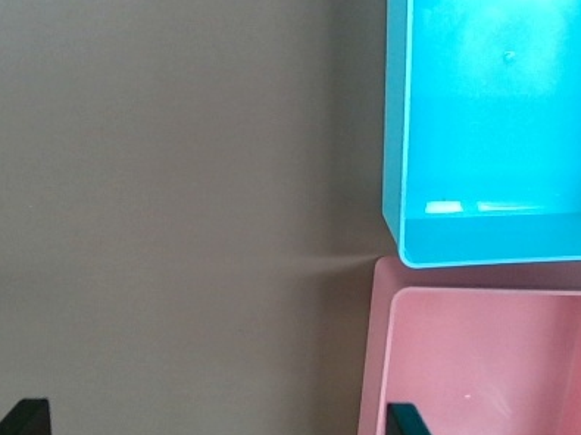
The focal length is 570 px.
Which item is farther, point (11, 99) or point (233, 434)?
point (233, 434)

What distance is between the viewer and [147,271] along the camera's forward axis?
53.7cm

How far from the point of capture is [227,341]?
568 millimetres

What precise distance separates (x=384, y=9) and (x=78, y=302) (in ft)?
1.276

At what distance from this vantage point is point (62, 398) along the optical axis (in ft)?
1.868

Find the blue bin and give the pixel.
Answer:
(402, 75)

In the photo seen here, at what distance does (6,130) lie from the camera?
0.487 m

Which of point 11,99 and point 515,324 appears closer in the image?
point 11,99

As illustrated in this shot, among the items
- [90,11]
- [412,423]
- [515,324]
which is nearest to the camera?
[412,423]

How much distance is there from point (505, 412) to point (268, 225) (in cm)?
33.0

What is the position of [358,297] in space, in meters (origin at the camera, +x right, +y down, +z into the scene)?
(0.066, 0.079, 0.567)

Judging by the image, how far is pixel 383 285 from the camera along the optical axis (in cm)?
52.0

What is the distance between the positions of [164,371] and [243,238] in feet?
0.535

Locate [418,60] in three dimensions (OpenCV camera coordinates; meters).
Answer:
(0.112, -0.138, 0.505)

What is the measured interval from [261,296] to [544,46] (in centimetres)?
34.6

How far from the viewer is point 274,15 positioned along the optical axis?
0.476 metres

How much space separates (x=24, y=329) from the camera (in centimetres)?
54.4

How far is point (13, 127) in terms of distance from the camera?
487 millimetres
